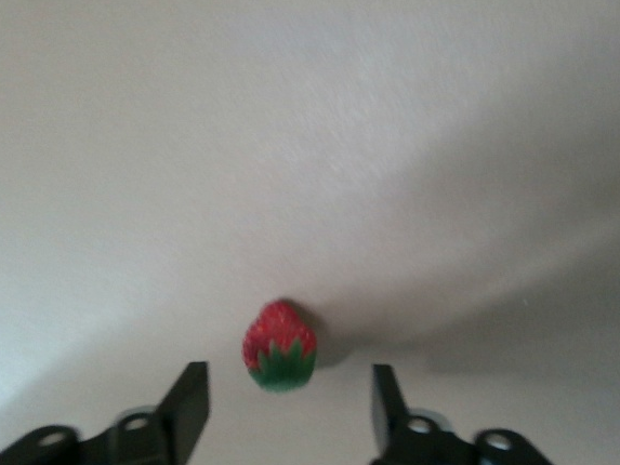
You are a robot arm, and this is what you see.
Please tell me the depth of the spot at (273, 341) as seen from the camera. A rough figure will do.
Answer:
Its depth is about 7 in.
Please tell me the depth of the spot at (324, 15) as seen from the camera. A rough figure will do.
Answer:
Its depth is about 6 in.
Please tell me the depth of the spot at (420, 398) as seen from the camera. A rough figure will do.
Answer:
Its depth is about 7 in.
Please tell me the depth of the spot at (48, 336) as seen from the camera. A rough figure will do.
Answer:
Its depth is about 11 in.
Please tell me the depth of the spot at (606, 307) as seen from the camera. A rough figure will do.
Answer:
Its depth is about 6 in.
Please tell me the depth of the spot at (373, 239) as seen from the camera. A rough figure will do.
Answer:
Its depth is about 7 in.
